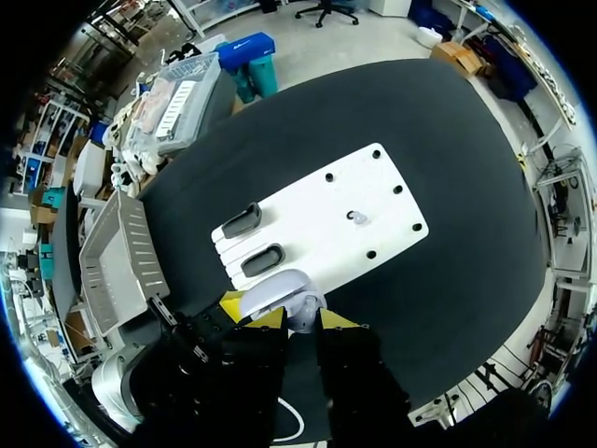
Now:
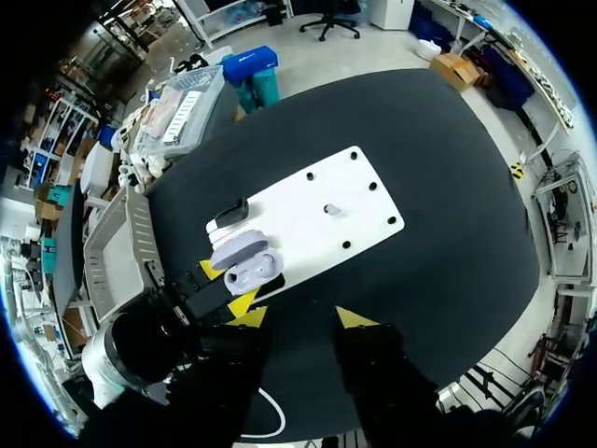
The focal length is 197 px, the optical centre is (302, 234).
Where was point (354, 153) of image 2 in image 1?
[376, 151]
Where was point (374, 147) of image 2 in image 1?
[396, 145]
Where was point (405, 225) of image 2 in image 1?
[429, 232]
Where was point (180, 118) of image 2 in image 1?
[173, 110]
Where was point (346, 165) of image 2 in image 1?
[368, 165]
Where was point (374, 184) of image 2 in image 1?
[399, 187]
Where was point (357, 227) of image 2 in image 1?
[382, 235]
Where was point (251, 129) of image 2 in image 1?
[257, 121]
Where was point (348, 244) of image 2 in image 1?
[373, 253]
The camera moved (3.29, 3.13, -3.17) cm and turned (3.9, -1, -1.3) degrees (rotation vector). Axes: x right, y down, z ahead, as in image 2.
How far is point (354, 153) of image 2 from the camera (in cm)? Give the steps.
Same point in image 1: (376, 151)
Lens distortion: too large to triangulate
Depth ≈ 29.2 cm
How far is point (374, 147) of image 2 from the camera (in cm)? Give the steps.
Same point in image 1: (396, 145)
Lens distortion: too large to triangulate
Depth ≈ 30.4 cm
